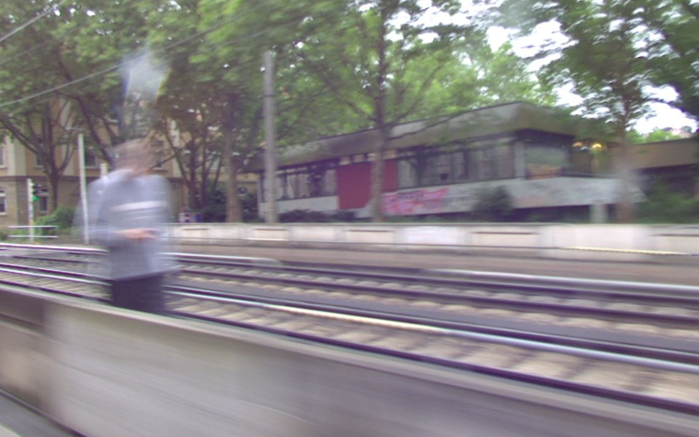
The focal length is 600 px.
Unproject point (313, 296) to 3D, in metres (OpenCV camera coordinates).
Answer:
(-0.61, 1.30, 10.39)

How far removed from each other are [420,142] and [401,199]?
9.98 feet

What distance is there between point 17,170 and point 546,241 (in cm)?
4880

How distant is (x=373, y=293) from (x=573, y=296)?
3.33m

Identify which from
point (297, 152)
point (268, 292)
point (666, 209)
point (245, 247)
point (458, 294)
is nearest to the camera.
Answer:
point (245, 247)

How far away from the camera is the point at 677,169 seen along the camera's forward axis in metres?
35.9

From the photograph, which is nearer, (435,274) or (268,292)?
(268,292)

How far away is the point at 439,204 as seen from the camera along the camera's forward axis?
29.0 meters

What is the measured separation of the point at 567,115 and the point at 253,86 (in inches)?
623

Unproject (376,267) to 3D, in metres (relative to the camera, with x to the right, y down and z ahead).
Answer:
(0.61, 1.06, 13.36)

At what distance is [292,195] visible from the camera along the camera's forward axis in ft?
142

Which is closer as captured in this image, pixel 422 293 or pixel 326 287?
pixel 422 293

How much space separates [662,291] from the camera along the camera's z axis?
925 centimetres

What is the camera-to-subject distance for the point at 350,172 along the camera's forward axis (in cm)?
3548

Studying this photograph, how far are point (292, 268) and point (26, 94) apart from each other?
91.9ft

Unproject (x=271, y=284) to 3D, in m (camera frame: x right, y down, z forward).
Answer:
(-1.53, 1.27, 11.92)

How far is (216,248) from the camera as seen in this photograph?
243 inches

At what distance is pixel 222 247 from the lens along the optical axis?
20.1ft

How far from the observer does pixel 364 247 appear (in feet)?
55.7

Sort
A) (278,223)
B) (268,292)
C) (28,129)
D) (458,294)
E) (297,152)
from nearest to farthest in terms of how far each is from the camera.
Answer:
(458,294) → (268,292) → (278,223) → (297,152) → (28,129)

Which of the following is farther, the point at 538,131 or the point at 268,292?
the point at 538,131

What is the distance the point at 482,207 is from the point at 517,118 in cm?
459

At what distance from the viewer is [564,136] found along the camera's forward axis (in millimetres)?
29450
